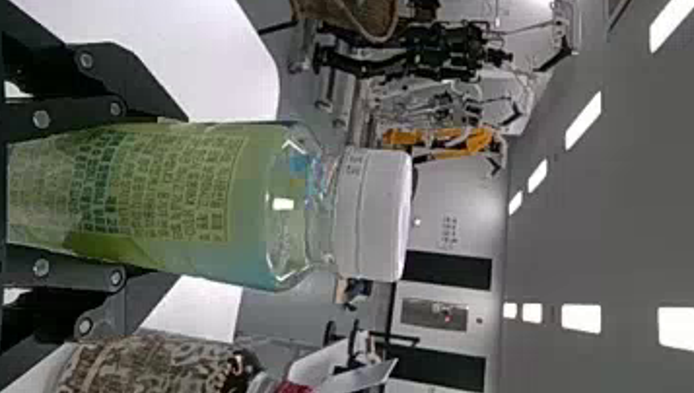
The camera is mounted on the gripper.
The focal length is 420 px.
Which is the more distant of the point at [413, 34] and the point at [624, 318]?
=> point at [624, 318]
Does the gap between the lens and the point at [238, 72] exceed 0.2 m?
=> yes
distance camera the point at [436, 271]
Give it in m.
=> 7.47
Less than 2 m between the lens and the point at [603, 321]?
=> no
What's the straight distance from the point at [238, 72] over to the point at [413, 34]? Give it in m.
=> 2.34
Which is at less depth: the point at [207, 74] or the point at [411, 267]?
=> point at [207, 74]
